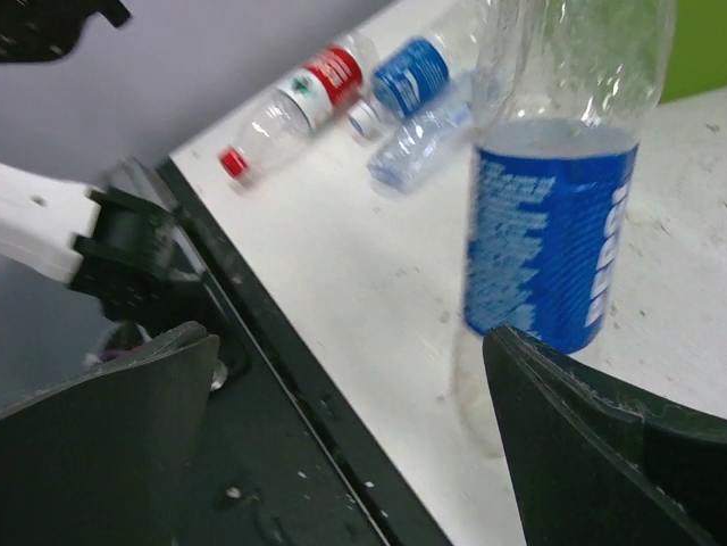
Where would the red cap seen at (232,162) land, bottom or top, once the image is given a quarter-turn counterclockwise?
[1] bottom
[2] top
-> [1]
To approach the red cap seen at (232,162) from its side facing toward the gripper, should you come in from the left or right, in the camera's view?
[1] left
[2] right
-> [2]
